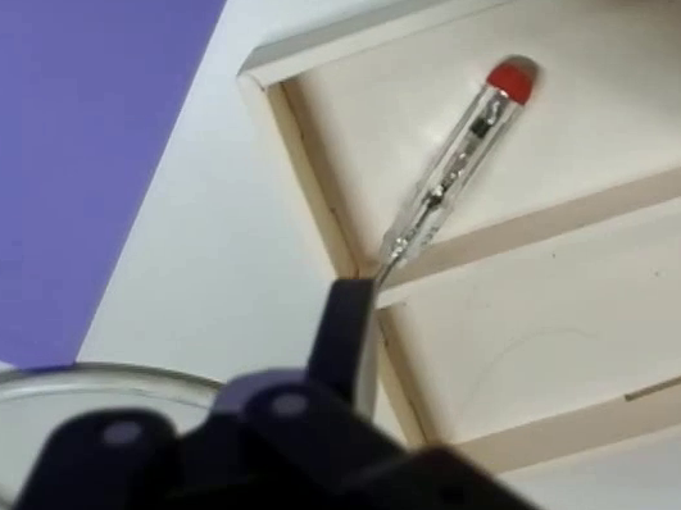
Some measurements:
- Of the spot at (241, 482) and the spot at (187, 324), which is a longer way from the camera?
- the spot at (187, 324)
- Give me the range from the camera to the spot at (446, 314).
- 349 millimetres
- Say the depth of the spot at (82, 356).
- 367 millimetres
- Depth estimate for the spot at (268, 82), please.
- 291 millimetres
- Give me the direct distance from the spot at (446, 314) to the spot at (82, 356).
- 137 millimetres
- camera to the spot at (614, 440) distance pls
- 353 millimetres
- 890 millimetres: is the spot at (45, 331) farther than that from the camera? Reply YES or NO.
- NO
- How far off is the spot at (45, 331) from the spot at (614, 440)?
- 216 millimetres
